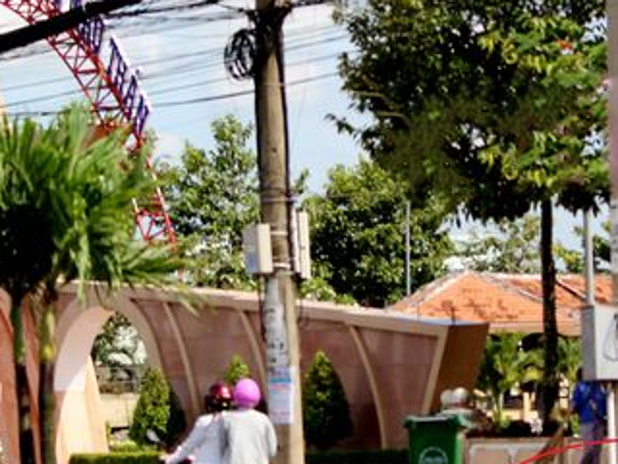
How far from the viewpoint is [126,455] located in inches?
1655

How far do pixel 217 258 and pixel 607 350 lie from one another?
147ft

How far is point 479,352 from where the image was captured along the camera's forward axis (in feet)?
127

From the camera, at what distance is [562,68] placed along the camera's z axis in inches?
1266

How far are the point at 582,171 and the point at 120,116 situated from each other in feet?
34.4

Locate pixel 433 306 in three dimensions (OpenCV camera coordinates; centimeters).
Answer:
(324, 194, 5721)

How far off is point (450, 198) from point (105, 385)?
41614mm

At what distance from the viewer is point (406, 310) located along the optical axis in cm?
5763

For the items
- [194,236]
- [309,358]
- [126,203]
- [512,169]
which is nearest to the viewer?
[126,203]

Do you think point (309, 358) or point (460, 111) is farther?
point (309, 358)

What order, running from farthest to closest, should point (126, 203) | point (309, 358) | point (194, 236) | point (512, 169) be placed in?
point (194, 236) > point (309, 358) > point (512, 169) > point (126, 203)

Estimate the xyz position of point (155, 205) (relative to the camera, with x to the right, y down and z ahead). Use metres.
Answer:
(-2.95, -0.50, 42.82)

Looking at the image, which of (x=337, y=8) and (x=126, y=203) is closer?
(x=126, y=203)

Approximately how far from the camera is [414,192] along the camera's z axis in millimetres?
35200

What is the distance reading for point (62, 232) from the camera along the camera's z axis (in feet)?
51.2

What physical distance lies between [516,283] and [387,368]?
21726 mm

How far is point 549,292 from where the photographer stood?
3566 cm

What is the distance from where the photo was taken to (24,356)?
53.7 ft

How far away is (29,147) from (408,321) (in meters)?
23.7

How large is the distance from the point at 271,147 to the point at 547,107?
13335mm

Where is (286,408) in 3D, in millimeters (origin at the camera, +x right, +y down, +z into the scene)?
(-199, 1576, 19621)

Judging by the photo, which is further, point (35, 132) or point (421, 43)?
point (421, 43)

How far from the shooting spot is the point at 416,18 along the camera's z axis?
3402 cm
